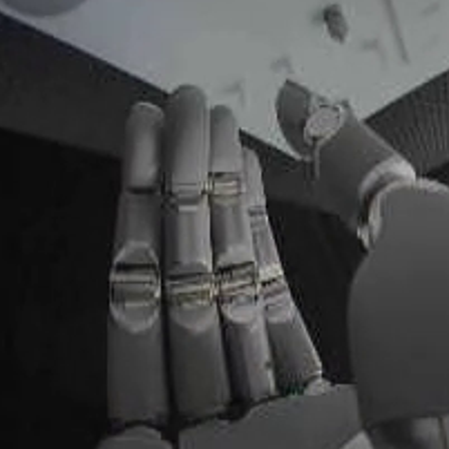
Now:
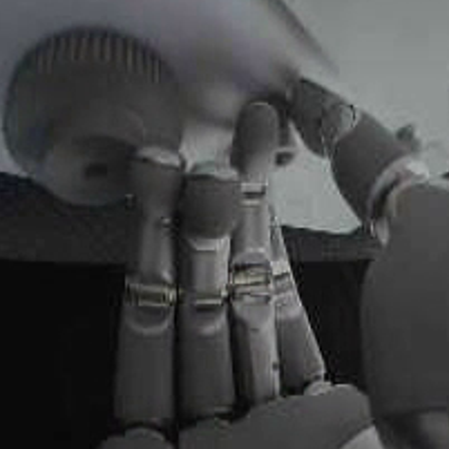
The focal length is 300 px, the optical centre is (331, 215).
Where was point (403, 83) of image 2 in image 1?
out of view
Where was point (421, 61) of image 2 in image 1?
out of view
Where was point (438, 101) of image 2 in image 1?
out of view
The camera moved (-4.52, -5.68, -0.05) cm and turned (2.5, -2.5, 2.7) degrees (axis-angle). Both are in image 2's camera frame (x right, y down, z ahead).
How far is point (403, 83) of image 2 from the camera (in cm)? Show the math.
Same point in image 1: out of view, so can't triangulate
Estimated depth ≈ 14.2 cm
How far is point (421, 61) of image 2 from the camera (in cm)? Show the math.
Same point in image 1: out of view, so can't triangulate
Estimated depth ≈ 12.6 cm
